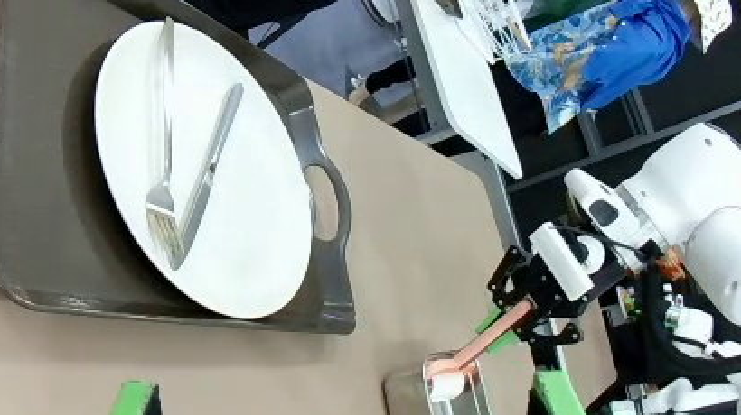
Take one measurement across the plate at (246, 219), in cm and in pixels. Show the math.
Physical span ≈ 24.9 cm
Edges: (132, 30), (272, 311)
Span in pixels = √((272 − 132)² + (311 − 30)²) = 314 px
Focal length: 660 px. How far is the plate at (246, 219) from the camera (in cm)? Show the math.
Distance from the camera = focal length × physical span / span in pixels = 660 × 24.9 / 314 = 52.3 cm
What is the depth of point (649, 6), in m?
1.925
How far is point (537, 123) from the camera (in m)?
2.408
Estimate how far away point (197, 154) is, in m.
0.518
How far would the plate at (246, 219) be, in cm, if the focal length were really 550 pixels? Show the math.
Distance from the camera = focal length × physical span / span in pixels = 550 × 24.9 / 314 = 43.6 cm
